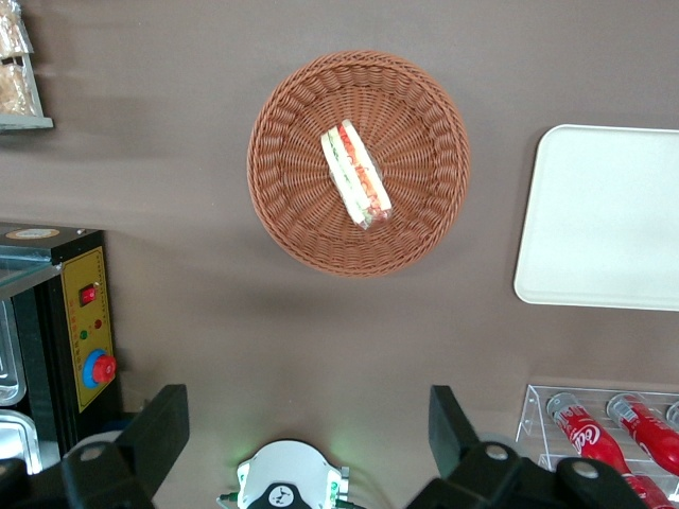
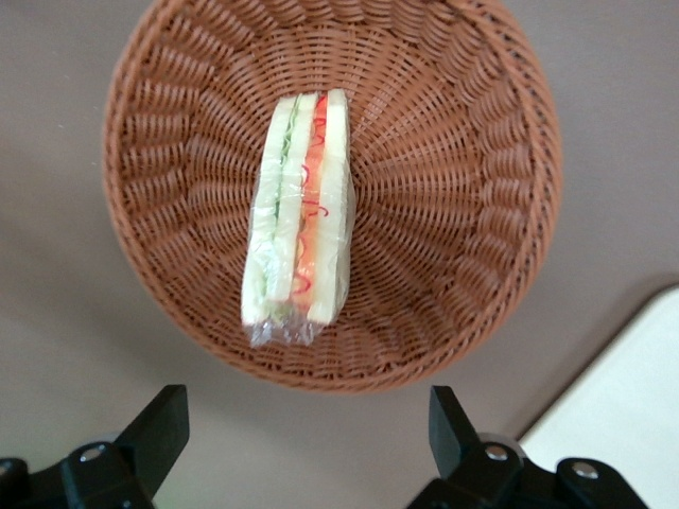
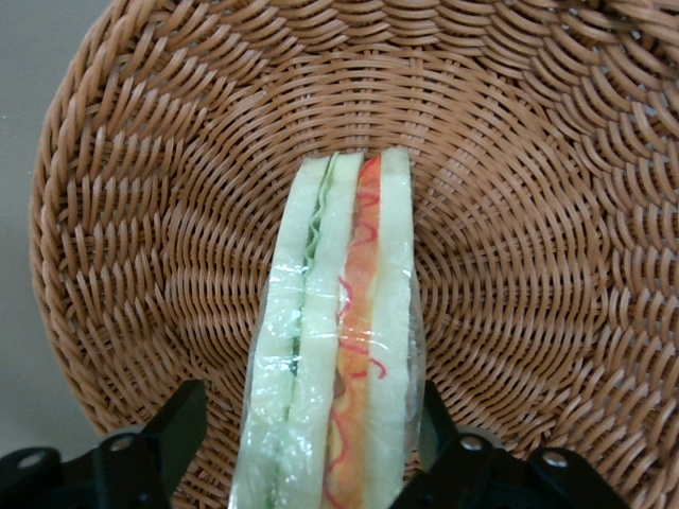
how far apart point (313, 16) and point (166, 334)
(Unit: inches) 6.8 in.
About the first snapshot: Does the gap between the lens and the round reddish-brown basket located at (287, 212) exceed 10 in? Yes.
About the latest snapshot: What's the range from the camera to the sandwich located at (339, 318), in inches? 5.2 in.
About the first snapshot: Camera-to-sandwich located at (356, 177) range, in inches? 19.9 in.
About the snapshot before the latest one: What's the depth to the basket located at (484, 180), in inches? 11.2 in.
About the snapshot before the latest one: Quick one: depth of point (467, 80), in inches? 9.9 in.
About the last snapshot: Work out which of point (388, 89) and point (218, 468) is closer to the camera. Point (388, 89).
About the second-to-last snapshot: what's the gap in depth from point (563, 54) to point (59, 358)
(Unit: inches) 5.6 in.
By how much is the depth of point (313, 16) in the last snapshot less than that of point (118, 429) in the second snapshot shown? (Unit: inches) 10.4 in.
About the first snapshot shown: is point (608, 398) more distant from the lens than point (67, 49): Yes.
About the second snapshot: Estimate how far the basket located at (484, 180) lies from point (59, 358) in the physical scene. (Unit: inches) 16.7 in.
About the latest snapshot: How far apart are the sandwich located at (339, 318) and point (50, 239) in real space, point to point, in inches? 5.3 in.
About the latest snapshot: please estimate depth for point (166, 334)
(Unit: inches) 8.9 in.
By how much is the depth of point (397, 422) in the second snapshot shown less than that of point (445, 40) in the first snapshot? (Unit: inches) 6.6 in.
